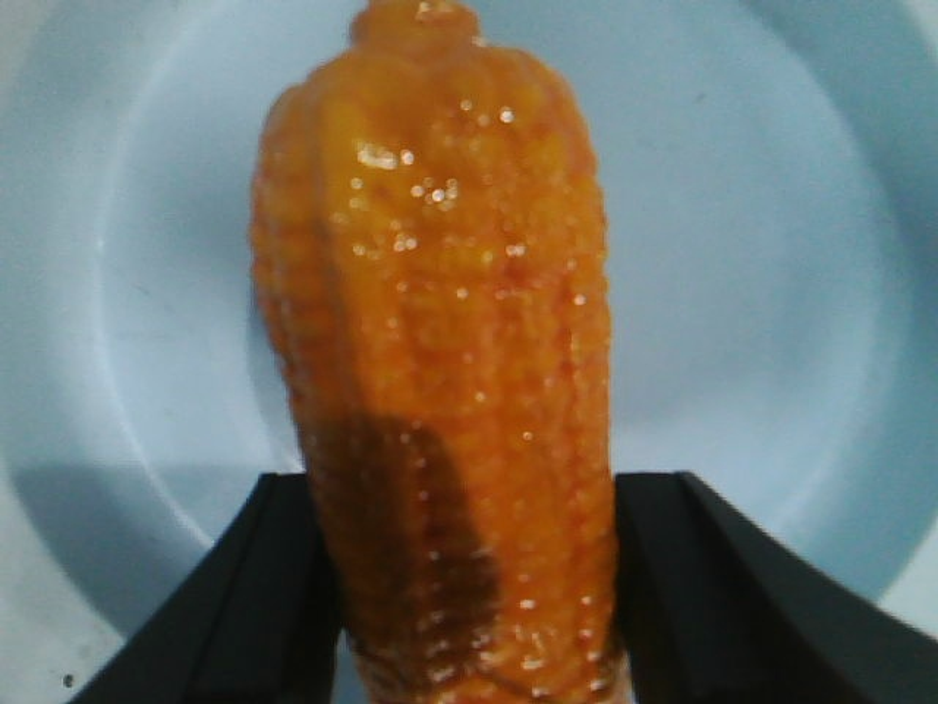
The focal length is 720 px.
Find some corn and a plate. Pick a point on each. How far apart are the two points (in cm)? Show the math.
Corn: at (438, 294), depth ≈ 7.6 cm
Plate: at (764, 219), depth ≈ 13.9 cm
Gap across the image ≈ 6.2 cm
Depth gap = 13.9 − 7.6 = 6.3 cm
Straight-line distance = √(gap across the image² + depth gap²) = √(6.2² + 6.3²) = 8.8 cm
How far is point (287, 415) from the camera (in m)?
0.146
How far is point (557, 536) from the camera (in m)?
0.089
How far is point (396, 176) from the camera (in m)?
0.074
